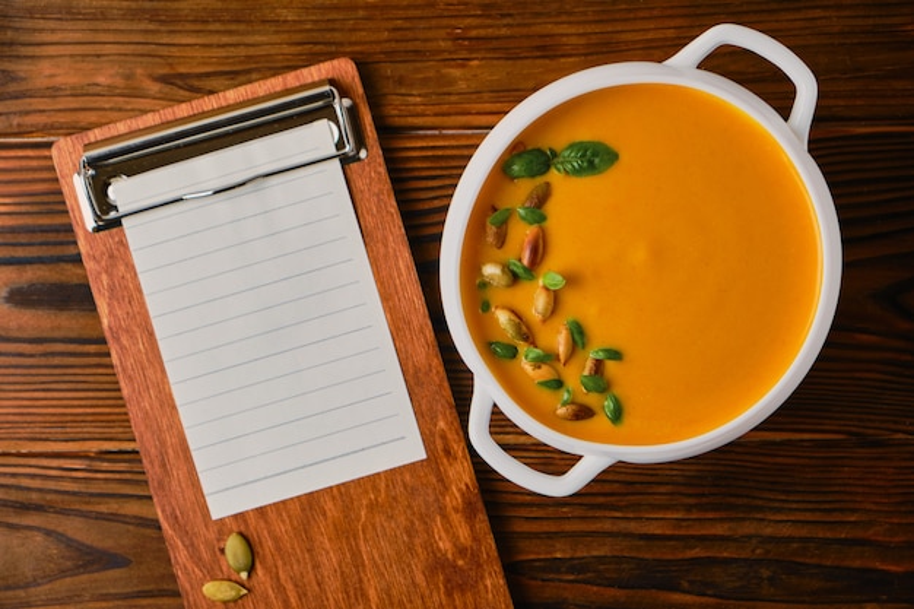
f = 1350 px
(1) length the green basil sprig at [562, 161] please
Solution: 5.3 centimeters
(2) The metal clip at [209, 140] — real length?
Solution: 14.8 centimeters
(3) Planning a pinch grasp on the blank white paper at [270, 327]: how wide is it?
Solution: 11.8 centimeters
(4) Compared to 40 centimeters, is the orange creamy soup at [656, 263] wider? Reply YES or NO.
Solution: NO
